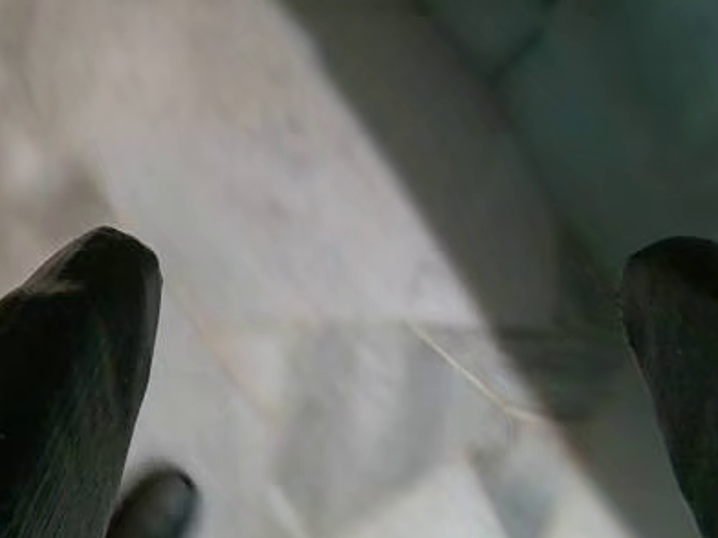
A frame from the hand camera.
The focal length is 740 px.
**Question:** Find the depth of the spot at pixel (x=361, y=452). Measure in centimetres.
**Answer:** 65.9 cm.

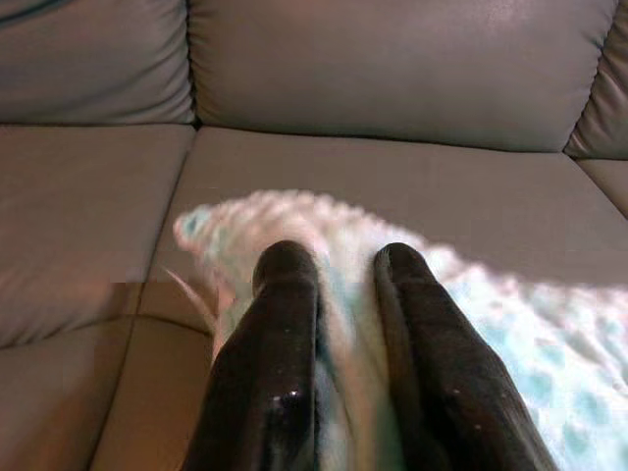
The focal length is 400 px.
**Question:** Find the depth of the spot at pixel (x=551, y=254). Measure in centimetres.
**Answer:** 46.0 cm.

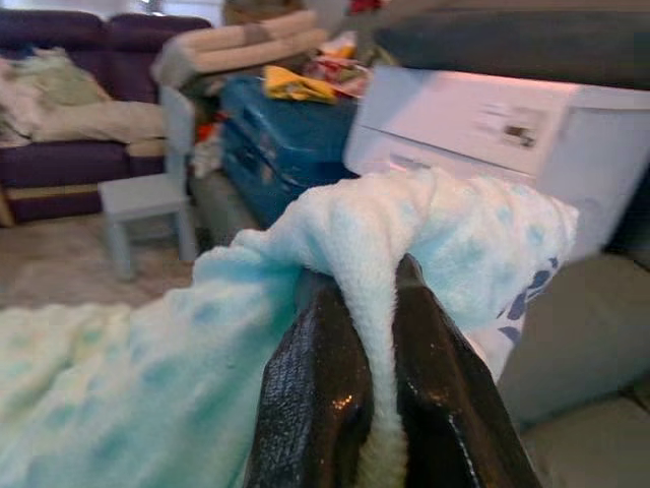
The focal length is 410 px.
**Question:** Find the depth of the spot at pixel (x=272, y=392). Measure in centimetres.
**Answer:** 6.1 cm.

